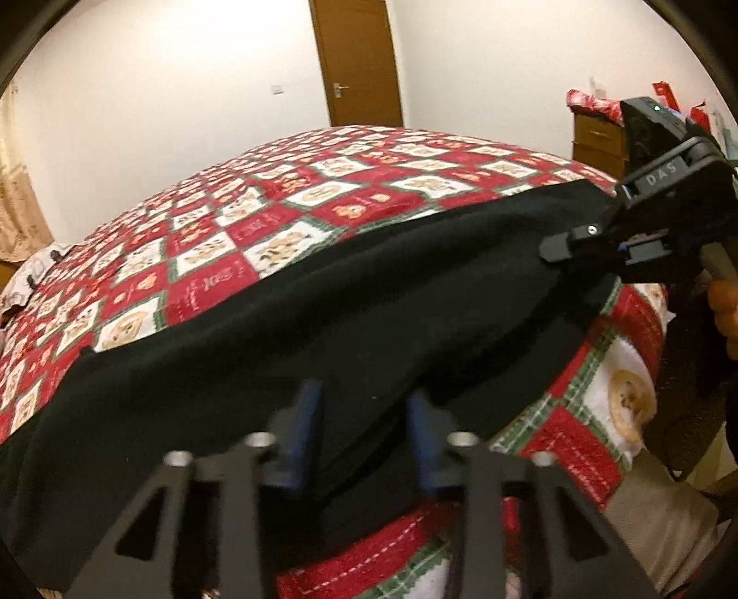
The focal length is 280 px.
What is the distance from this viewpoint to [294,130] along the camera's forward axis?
1930 mm

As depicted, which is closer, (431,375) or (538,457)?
(538,457)

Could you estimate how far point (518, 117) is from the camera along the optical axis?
1.400 meters

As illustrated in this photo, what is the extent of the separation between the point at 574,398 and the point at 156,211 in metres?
0.841

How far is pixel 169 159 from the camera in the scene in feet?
4.712

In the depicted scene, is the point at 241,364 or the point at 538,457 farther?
the point at 241,364

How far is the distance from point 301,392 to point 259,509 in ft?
0.179

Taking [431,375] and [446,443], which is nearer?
[446,443]

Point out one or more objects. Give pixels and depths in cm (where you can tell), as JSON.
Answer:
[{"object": "bed", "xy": [323, 193], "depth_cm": 33.1}, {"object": "wooden dresser", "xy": [597, 138]}, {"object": "brown door", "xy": [357, 65]}]

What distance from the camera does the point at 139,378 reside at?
0.374ft

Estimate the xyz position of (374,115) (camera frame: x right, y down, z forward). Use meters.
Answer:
(0.119, -1.892, 2.205)

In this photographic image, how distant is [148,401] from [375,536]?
0.128 metres

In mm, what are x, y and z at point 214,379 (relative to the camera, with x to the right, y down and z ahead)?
(-72, 32, 123)

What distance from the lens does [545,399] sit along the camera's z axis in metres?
0.115

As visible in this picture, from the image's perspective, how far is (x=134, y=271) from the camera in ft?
0.903

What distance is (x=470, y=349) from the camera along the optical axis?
0.394 ft

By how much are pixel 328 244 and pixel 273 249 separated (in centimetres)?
5.7

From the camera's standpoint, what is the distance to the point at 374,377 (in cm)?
11.6
